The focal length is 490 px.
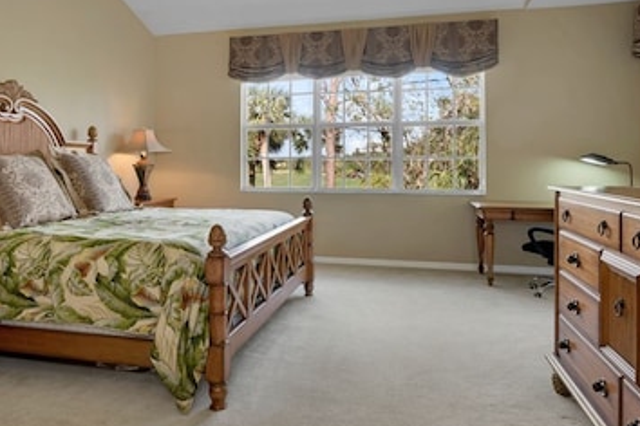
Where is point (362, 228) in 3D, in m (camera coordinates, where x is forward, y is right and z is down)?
(5.26, 0.43, 0.14)

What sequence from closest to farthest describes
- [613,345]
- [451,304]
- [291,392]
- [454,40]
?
[613,345] < [291,392] < [451,304] < [454,40]

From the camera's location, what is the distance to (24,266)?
2.39 metres

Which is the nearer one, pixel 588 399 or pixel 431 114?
pixel 588 399

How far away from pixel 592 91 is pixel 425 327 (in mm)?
2982

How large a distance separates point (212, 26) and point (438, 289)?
368cm

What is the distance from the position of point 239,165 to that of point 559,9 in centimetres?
360

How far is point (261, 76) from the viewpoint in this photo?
5.22 metres

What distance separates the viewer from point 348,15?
4.97 meters

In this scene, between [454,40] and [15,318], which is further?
[454,40]

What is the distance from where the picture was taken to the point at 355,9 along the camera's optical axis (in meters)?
4.90

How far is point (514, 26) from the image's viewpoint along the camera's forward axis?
476 centimetres

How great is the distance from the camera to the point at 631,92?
4633 millimetres

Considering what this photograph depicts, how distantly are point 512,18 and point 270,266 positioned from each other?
3568 mm

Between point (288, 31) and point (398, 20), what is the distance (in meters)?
1.18

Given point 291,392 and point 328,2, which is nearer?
point 291,392

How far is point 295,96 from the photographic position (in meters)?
5.40

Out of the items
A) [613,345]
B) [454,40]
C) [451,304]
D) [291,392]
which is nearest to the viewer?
[613,345]

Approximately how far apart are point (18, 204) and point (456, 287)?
3.45 meters

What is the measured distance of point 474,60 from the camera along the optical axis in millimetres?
4775

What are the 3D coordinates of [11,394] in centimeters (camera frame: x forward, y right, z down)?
(228, -146, 85)

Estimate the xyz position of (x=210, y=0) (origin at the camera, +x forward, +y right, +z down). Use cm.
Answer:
(489, -116, -225)

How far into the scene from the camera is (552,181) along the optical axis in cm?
490
